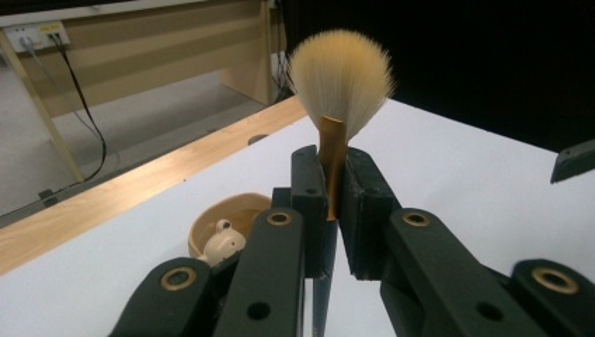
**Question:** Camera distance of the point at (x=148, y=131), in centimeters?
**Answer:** 182.1

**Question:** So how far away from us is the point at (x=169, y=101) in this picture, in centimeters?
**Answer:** 211.6

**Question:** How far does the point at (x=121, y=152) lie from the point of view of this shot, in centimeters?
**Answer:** 165.0

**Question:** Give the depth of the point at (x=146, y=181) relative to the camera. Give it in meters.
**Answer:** 0.421

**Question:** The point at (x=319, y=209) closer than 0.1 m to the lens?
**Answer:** Yes

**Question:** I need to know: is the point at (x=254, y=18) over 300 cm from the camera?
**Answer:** No

